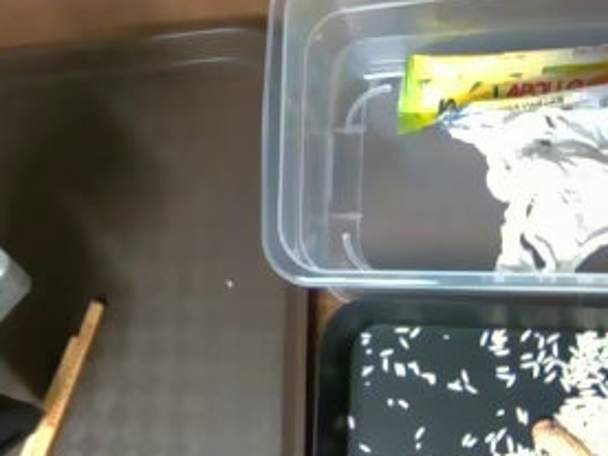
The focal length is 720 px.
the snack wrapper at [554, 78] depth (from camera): 34 cm.
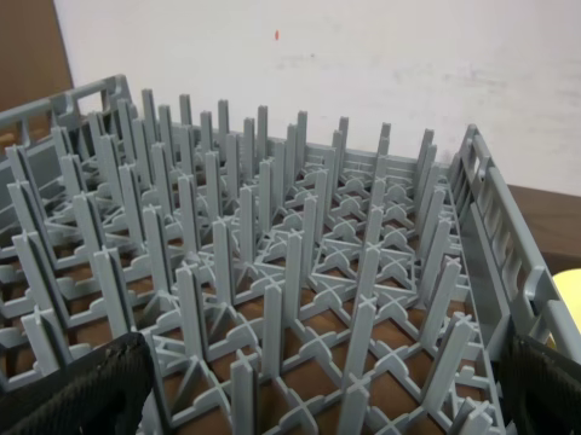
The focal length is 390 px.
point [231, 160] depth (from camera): 45 cm.
